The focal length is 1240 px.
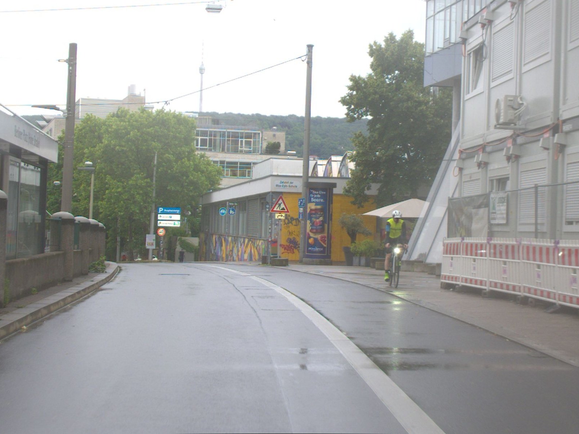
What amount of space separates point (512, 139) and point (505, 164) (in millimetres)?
639

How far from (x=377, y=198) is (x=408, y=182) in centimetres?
569

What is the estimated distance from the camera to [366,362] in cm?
1222

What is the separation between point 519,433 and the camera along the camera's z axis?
8.30 meters

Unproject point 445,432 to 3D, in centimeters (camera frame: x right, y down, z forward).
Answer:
(105, 145, 842)

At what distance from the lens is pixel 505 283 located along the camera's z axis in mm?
23019

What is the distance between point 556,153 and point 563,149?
60 centimetres

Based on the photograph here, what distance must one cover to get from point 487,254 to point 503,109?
11.4ft

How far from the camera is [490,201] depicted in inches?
982

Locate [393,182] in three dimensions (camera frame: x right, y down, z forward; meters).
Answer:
(5.21, -1.72, 62.29)

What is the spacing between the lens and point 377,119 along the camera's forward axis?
62.5 m

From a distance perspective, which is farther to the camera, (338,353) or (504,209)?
(504,209)

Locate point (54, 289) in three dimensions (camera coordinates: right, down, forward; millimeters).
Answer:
(-4031, 1246, 21232)

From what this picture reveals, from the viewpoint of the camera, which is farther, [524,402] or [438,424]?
[524,402]

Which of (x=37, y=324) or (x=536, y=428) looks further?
(x=37, y=324)

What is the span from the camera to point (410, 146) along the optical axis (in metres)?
61.1

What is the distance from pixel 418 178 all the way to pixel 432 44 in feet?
22.3

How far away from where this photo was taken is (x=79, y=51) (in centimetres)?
3044

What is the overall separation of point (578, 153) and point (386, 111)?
141 ft

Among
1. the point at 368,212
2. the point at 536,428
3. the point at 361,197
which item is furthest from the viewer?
the point at 361,197

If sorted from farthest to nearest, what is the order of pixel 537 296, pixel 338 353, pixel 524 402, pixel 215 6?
pixel 215 6 → pixel 537 296 → pixel 338 353 → pixel 524 402

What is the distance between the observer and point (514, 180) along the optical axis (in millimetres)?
24139

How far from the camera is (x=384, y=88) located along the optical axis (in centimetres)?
6123
